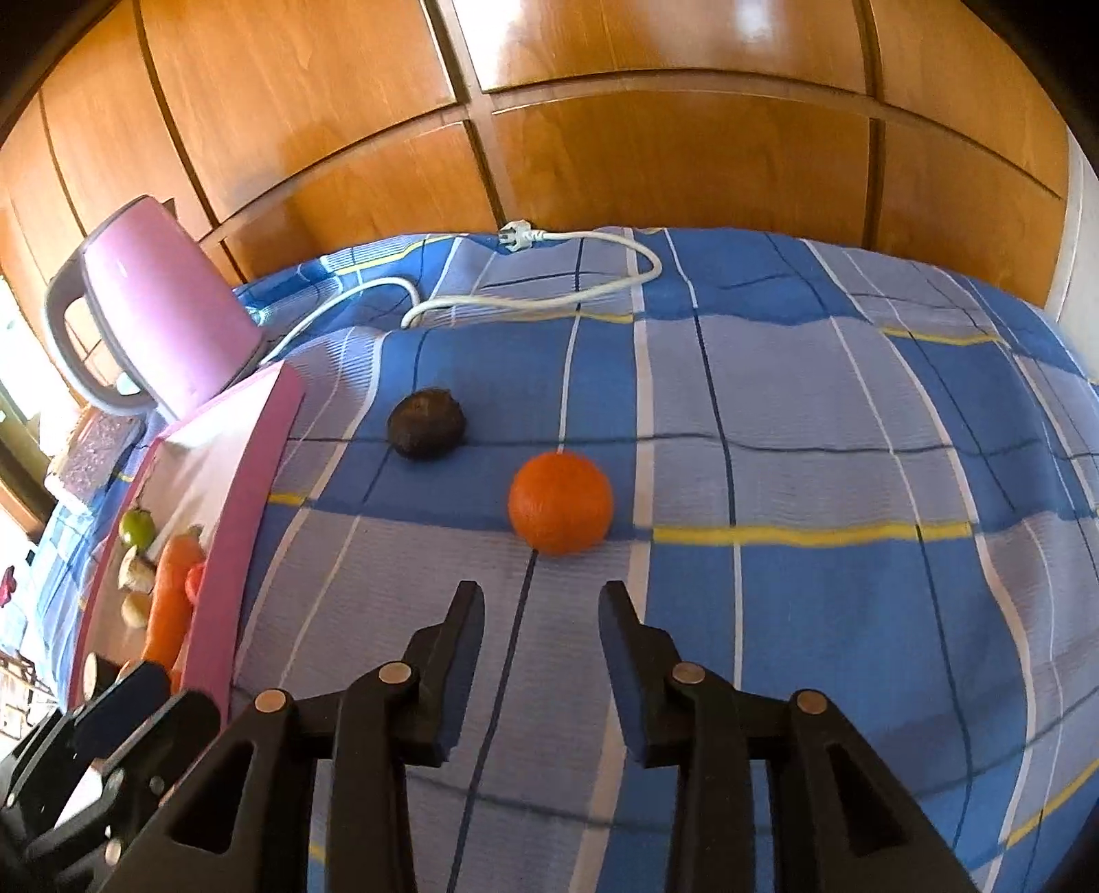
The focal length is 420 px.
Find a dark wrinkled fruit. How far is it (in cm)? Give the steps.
Position in the image: (425, 426)
Opposite edges: (395, 449), (457, 402)
Apparent size = √((457 - 395)² + (449 - 402)²) = 78 px
Physical size ≈ 3.9 cm
Distance = focal length · physical size / apparent size = 420 · 3.9 / 78 = 21.0 cm
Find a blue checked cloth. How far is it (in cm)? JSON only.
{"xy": [845, 450], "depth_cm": 15.9}
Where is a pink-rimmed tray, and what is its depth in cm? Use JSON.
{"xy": [207, 469], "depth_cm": 25.2}
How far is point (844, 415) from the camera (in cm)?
17.0
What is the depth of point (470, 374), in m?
0.231
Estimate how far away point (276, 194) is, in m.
0.333
